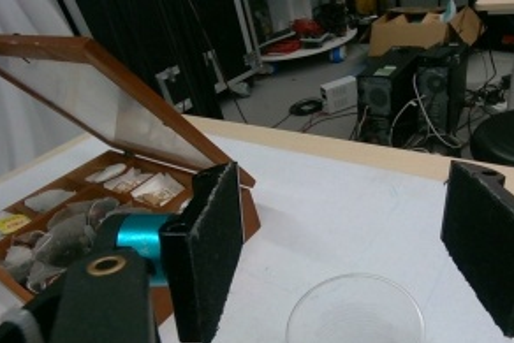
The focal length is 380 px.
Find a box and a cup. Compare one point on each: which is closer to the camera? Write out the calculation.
Box: at (411, 27), depth: about 235.0 cm
Cup: at (356, 324), depth: about 22.1 cm
Compare the depths: 22.1 < 235.0
Answer: cup
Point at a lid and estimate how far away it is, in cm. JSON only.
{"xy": [60, 67], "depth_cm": 29.1}
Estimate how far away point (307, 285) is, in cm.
34.2
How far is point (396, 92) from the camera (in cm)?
162.5
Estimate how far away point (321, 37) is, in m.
2.927
